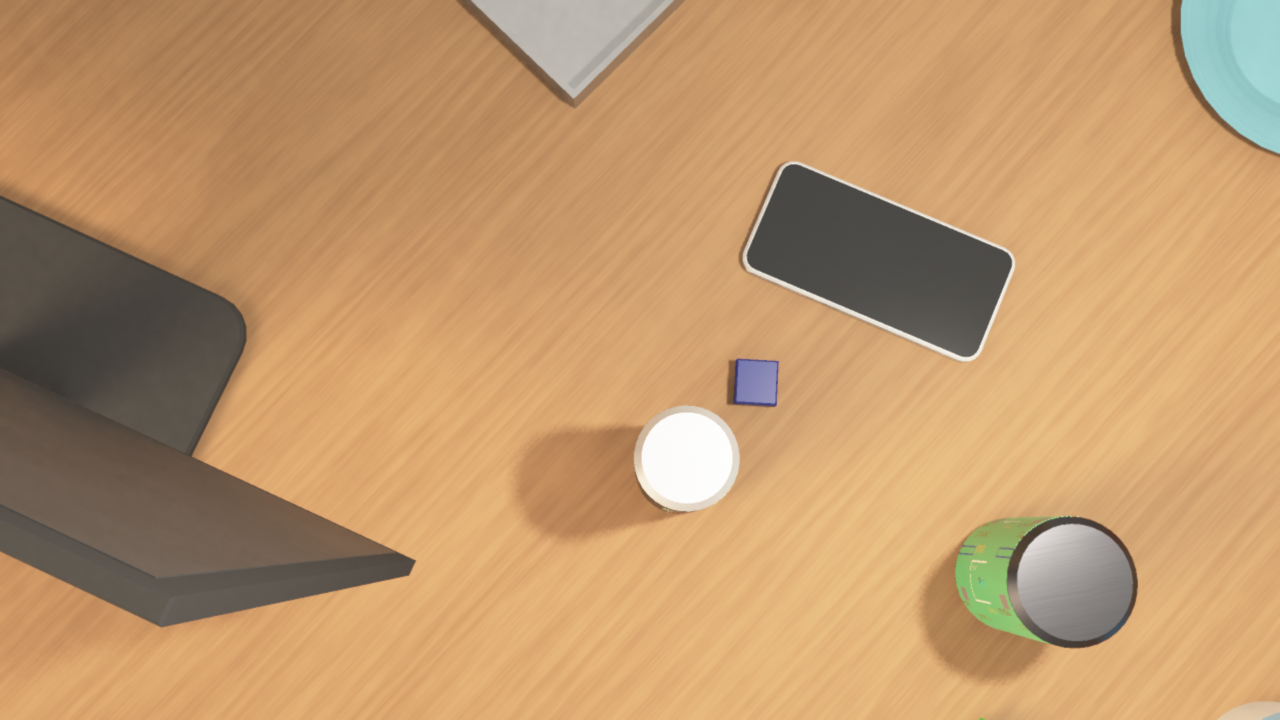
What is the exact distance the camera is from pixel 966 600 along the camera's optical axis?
2.574ft

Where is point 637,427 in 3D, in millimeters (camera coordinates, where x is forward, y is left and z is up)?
(813, 2, -40)

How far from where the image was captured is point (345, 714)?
2.600 feet

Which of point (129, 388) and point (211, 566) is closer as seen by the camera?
point (211, 566)

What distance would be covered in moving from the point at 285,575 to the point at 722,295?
1.448 ft

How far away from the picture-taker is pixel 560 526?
2.643 ft

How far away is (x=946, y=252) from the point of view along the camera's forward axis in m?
0.817

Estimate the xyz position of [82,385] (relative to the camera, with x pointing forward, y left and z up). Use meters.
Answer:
(0.806, 0.331, -0.015)

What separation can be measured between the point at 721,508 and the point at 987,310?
198mm

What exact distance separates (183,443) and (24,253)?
152 millimetres

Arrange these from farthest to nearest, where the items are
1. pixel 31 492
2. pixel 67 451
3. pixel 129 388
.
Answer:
pixel 129 388 > pixel 67 451 > pixel 31 492

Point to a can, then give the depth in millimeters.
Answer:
(1048, 579), 681 millimeters

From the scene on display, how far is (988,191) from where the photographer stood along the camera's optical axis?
0.830 meters

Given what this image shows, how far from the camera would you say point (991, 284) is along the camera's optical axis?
815 mm

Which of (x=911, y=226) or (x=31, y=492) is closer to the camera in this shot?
(x=31, y=492)

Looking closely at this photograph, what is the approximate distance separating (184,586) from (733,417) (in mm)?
508

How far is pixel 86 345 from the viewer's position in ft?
2.655

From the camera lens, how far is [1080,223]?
2.716 feet
